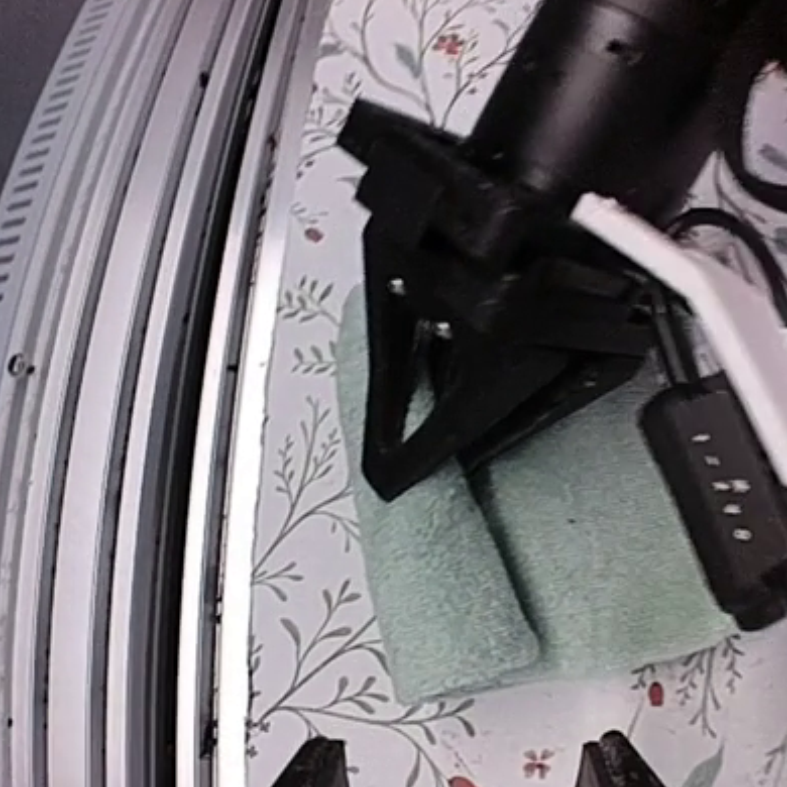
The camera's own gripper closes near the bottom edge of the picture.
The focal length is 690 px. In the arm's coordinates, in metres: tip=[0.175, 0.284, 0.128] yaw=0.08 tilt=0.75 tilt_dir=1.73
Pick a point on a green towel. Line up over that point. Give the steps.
Green towel: pixel (555, 574)
Where the gripper would land: (489, 690)
Gap right in the image ≈ 0.022 m
Gap up in the image ≈ 0.036 m
Image right, in the arm's axes = (cos(yaw), sin(yaw)) = (cos(0.08), sin(0.08)) = (0.997, 0.080)
Image up, in the arm's axes = (-sin(yaw), cos(yaw)) = (-0.080, 0.997)
Move = gap right × image right + gap up × image up = 0.022 × (0.997, 0.080) + 0.036 × (-0.080, 0.997) = (0.019, 0.038) m
Goal = tip + move = (0.175, 0.284) + (0.019, 0.038) = (0.194, 0.322) m
Distance to move = √(0.019² + 0.038²) = 0.042 m
Already lined up (within 0.02 m)? 0.042 ≥ 0.02, so no
